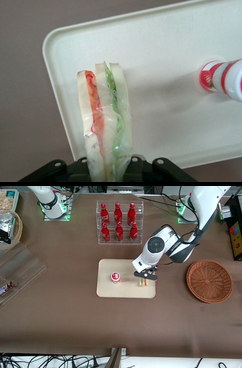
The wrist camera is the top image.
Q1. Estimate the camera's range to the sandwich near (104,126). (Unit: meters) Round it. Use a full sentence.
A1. The distance from the camera to the sandwich near (104,126) is 0.12 meters.

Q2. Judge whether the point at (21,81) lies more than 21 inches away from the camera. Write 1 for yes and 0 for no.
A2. 0

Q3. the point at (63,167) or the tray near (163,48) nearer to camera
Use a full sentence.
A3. Out of the point at (63,167) and the tray near (163,48), closest to the camera is the point at (63,167).

